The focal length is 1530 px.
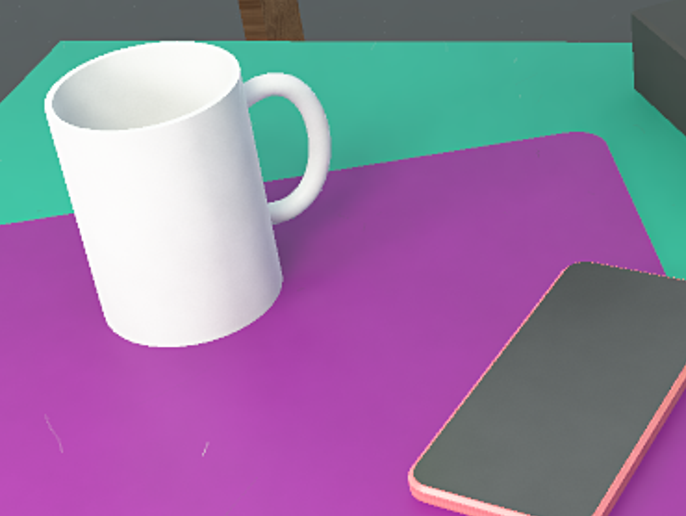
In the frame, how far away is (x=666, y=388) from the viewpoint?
1.906 ft

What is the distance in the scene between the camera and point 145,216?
0.63 metres

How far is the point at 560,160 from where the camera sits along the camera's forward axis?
0.75 m

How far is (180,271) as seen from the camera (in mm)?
646

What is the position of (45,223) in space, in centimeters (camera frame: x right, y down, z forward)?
(-14.8, -1.7, 77.2)

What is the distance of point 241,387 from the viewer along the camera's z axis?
63.6 cm

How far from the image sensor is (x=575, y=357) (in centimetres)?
60.5

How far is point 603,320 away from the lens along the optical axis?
2.044 feet

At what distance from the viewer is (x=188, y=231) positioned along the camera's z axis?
0.64 meters

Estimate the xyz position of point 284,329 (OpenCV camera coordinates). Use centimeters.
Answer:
(-2.5, 3.1, 66.6)

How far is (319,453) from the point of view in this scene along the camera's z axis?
593 mm

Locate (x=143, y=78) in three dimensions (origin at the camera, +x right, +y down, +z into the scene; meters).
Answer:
(-0.088, -0.079, 0.683)
